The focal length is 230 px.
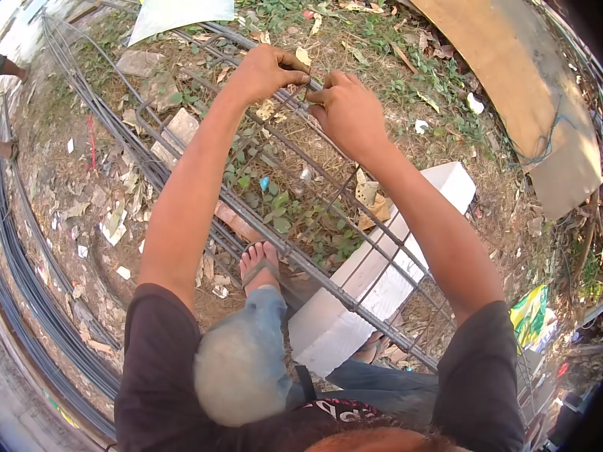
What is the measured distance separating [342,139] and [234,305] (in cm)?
55.7

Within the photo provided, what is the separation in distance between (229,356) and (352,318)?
0.32m

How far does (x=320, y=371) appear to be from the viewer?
1.467ft

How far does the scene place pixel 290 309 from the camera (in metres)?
0.64

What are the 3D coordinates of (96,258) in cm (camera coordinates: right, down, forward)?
(-71.1, 11.9, 57.1)

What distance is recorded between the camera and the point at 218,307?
2.078ft

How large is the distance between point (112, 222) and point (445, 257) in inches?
33.34

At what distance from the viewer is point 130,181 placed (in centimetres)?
58.7

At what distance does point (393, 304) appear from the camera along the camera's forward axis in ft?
1.49

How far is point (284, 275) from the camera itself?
0.65m

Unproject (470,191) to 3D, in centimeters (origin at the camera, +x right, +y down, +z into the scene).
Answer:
(42.8, -8.4, 46.6)

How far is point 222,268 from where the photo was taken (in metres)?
0.62

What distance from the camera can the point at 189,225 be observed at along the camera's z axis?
248 millimetres

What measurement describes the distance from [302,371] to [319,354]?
5.2 cm

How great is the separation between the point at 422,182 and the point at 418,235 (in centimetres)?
6.4

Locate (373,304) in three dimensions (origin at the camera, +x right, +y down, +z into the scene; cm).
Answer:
(15.2, 16.2, 44.8)

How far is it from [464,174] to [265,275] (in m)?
0.56

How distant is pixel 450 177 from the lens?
0.45m
